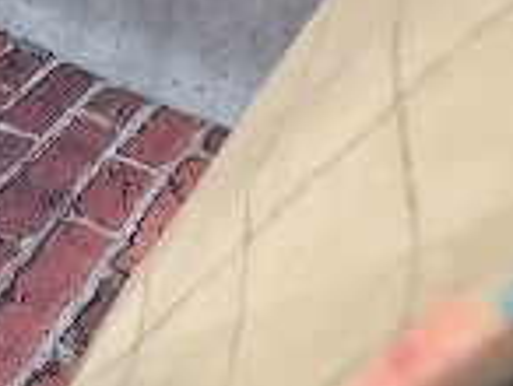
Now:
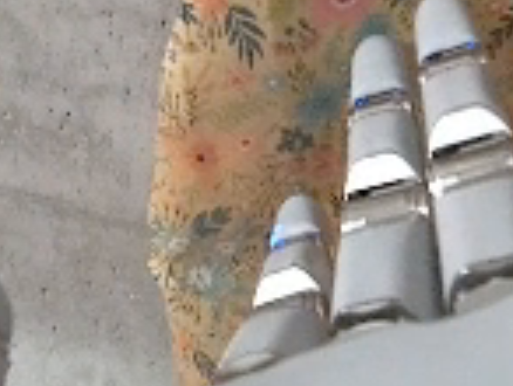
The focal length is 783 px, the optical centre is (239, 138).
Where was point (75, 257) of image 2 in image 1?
[286, 10]
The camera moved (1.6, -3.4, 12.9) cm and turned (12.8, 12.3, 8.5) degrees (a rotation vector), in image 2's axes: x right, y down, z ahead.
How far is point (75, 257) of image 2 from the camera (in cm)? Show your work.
Match in image 1: (286, 10)
Lens distortion: small, but non-square pixels can throw off triangulation
Depth by eye ≈ 77.2 cm
